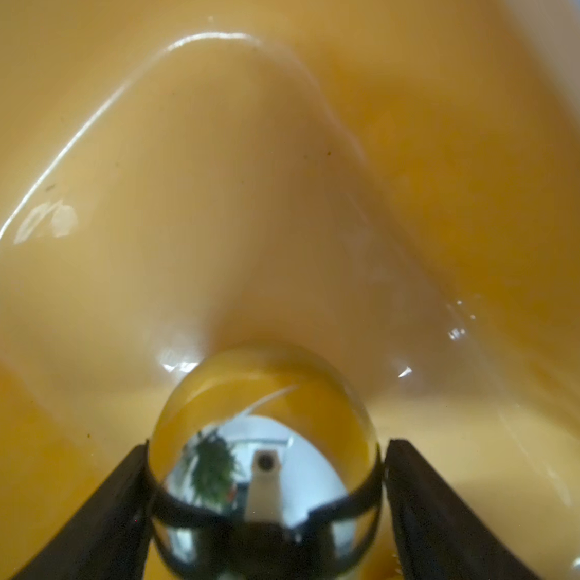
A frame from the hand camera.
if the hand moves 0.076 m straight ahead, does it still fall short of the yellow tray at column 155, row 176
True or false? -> False
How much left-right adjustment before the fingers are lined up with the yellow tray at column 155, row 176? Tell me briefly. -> 0.036 m left, roughly.
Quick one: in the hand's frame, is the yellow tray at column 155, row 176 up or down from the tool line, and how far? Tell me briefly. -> Roughly 0.063 m up.
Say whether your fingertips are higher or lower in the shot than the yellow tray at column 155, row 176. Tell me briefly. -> The fingertips are lower in the shot.
